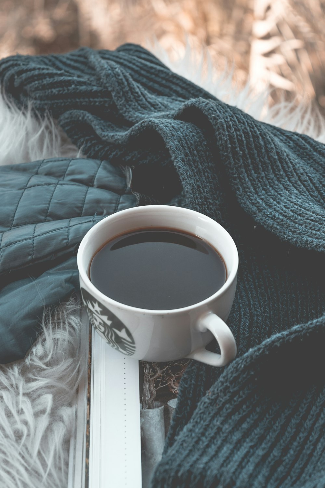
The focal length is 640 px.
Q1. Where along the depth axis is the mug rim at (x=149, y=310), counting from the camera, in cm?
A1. 37.2 cm

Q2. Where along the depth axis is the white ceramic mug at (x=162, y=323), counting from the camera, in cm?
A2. 37.5 cm

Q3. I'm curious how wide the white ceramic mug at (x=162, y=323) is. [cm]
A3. 9.9 cm

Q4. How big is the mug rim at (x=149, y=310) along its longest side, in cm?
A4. 9.9 cm

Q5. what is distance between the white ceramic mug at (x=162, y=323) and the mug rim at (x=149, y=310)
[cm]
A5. 1.2 cm

